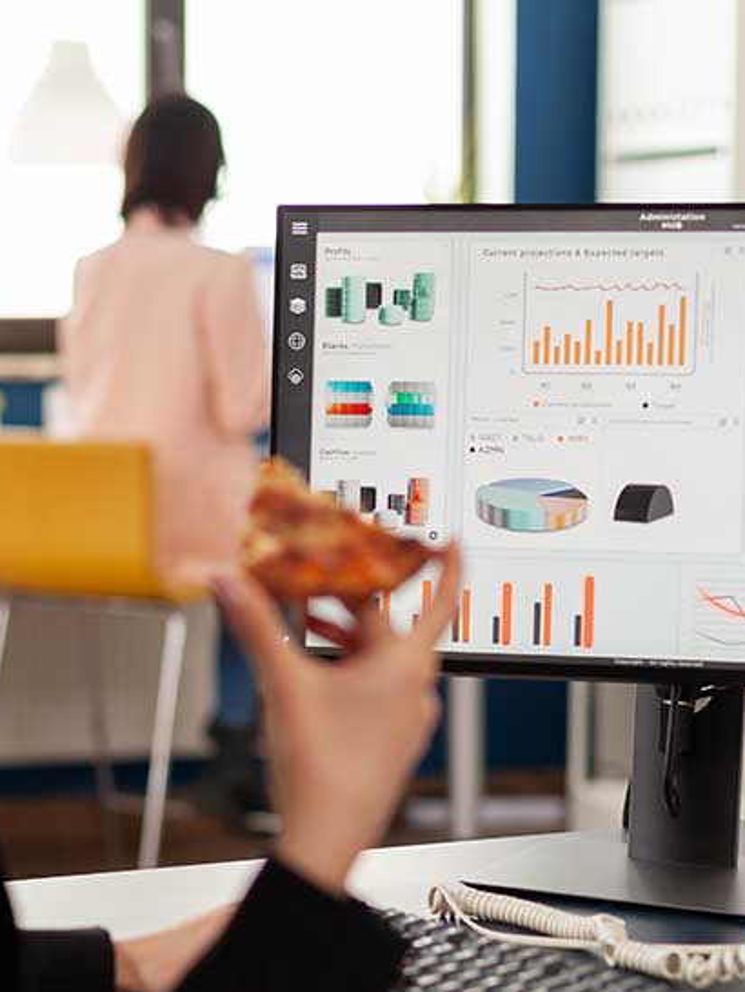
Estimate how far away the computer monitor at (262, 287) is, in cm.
468.4
